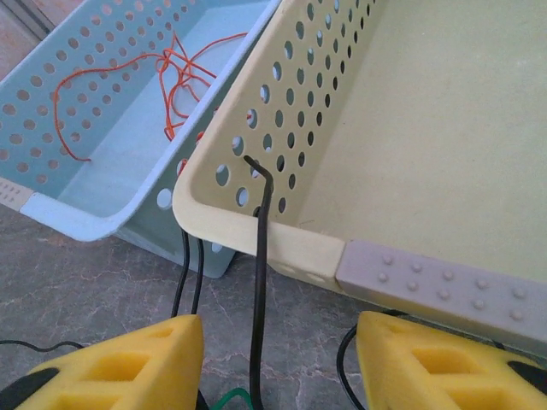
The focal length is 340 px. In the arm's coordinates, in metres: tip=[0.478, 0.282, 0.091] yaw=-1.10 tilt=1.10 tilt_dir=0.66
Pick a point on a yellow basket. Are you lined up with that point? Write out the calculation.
Yellow basket: pixel (316, 256)
Going straight down, the gripper lands at: (332, 366)
Offset right in the image ≈ 0.015 m, after correcting for the viewing angle (in raw pixels, the point is left of the landing spot)
Offset up in the image ≈ 0.012 m
Image right, in the arm's axes = (cos(yaw), sin(yaw)) = (cos(-1.10), sin(-1.10)) = (0.454, -0.891)
Image up, in the arm's axes = (-sin(yaw), cos(yaw)) = (0.891, 0.454)
Move = offset right × image right + offset up × image up = 0.015 × (0.454, -0.891) + 0.012 × (0.891, 0.454) = (0.018, -0.008) m
Target = tip + move = (0.478, 0.282) + (0.018, -0.008) = (0.496, 0.274) m
Length of the move = √(0.018² + (-0.008)²) = 0.01970 m
Lined up (within 0.02 m)? 0.01970 < 0.02, so yes
